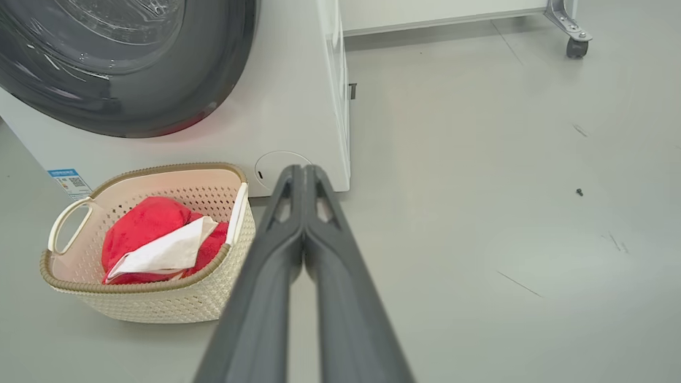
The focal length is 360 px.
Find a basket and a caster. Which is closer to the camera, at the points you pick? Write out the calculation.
Basket: at (206, 186), depth ≈ 59.2 cm
Caster: at (576, 49), depth ≈ 82.0 cm
Depths: 59.2 < 82.0
Closer: basket
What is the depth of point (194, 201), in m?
0.611
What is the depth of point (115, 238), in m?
0.500
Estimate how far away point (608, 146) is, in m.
0.610
